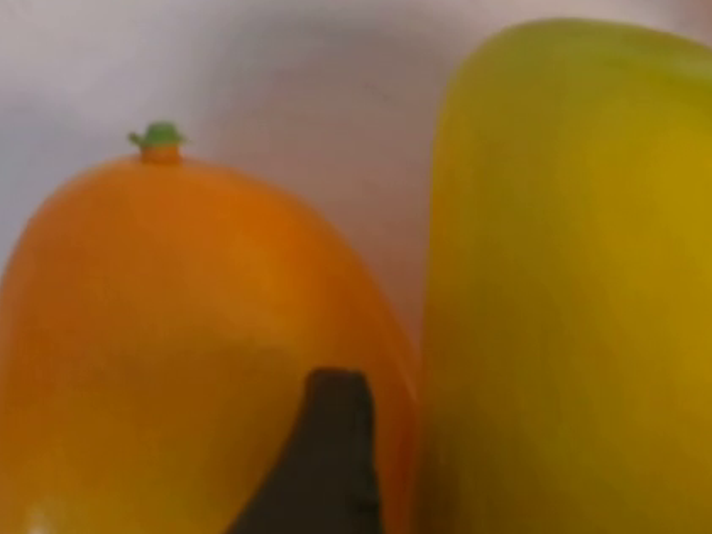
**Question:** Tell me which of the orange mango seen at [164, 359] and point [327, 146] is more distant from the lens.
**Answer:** Point [327, 146] is farther.

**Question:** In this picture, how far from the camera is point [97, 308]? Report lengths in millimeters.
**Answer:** Estimated at 126 millimeters.

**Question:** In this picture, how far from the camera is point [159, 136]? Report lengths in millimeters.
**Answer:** Somewhere near 170 millimeters.

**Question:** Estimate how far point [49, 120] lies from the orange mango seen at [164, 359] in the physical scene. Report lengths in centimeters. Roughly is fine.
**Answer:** It's about 7 centimeters.

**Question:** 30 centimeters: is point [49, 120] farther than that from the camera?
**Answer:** nope

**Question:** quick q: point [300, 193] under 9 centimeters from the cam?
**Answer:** nope

